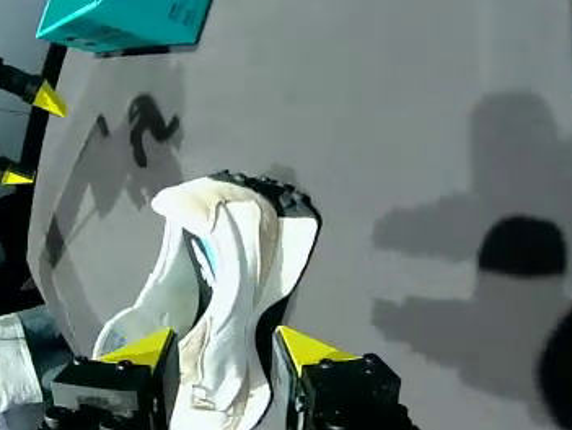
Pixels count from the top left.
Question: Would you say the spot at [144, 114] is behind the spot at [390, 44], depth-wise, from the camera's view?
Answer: Yes.

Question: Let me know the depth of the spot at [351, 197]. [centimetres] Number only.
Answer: 26.7

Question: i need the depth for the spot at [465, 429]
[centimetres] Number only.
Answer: 19.8

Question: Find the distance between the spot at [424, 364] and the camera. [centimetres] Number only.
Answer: 22.5

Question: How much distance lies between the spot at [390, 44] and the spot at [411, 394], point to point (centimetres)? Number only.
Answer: 27.1

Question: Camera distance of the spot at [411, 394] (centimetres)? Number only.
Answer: 22.7

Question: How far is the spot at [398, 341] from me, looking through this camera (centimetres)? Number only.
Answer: 23.9

